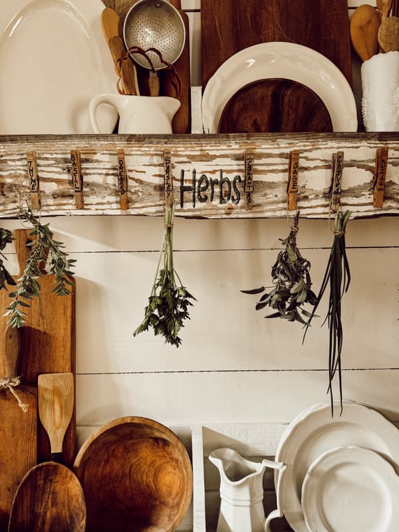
What's the distance to the white round plate near (280,68) from the camera position (millimetres)?
Answer:
1044 mm
i need the depth for the white ceramic pitcher near (137,112)
(Unit: millimetres)
Answer:
992 mm
Camera-to-wooden spatula near (56,407) range (millimetres)?
Answer:
1027 mm
Depth of the wooden clothespin near (336,181) from the viewer (millimetres)?
Answer:
959 mm
Is it more than 2000 mm from the camera to the hanging herb bundle near (335,296)? Write 1 for yes and 0 for no.
Answer:
0
From where this photo was taken, how far away is the spot at (141,205) (millimetres)?
Answer:
973 mm
I'm checking: the spot at (256,417) further than 2000 mm from the camera? Write 1 for yes and 0 for no.
Answer:
0
